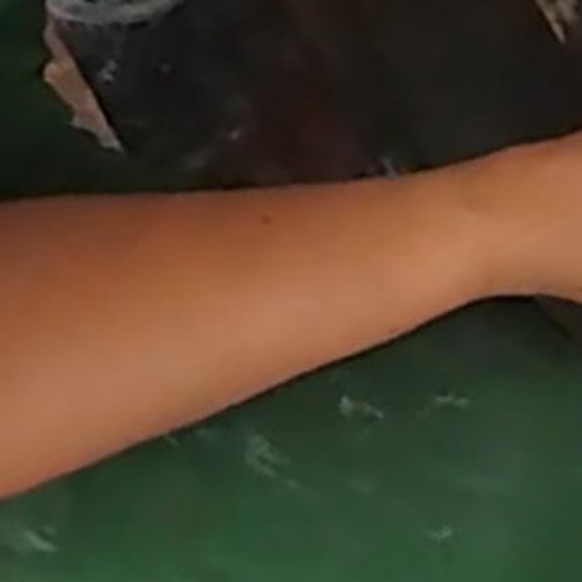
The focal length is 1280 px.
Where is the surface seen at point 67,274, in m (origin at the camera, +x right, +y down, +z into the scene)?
(-0.064, -0.005, 0.375)

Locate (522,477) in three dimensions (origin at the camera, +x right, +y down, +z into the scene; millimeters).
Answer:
(77, 62, 432)

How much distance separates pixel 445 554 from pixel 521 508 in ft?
0.096

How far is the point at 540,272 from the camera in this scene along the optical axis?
40.9 centimetres

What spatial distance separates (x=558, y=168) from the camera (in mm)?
409

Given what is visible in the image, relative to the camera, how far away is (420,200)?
1.327 ft

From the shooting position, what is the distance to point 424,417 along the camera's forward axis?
1.411ft

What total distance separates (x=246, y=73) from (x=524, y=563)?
612mm

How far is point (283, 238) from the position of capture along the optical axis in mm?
392

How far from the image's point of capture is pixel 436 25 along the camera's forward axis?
1.452 metres

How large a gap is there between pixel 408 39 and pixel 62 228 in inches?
44.07

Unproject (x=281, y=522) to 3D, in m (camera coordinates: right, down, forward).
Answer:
(-0.003, 0.075, 0.430)

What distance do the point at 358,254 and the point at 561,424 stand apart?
0.331ft

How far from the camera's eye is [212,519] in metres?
0.431

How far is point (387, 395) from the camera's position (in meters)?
0.431

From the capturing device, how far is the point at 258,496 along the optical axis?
1.411 feet
